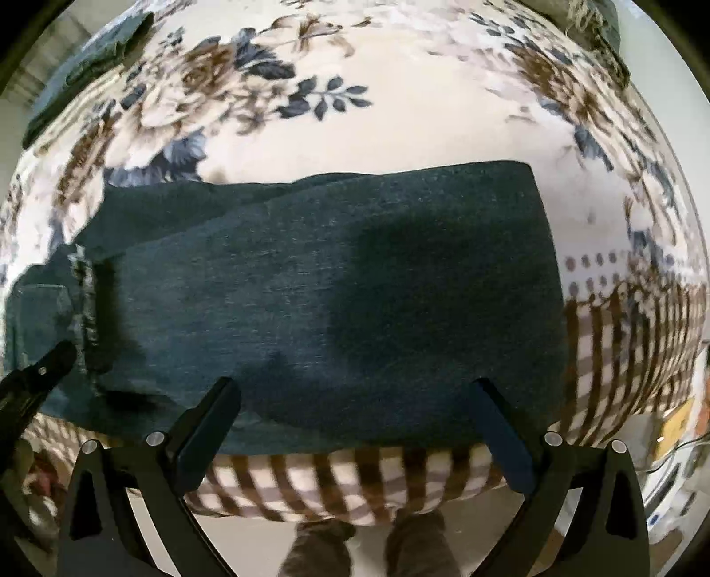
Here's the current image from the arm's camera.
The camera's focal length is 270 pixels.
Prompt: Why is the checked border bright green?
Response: It isn't; it's brown and cream.

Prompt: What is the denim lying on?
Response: It is lying on a cream cloth with a floral print and a brown checked border.

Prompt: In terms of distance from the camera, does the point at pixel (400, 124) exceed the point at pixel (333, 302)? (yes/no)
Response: Yes.

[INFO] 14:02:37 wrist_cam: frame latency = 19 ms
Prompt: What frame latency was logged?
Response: The logged frame latency was 19 ms.

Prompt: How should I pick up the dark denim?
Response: Grip a folded edge through all its layers and lift slowly so it stays folded.

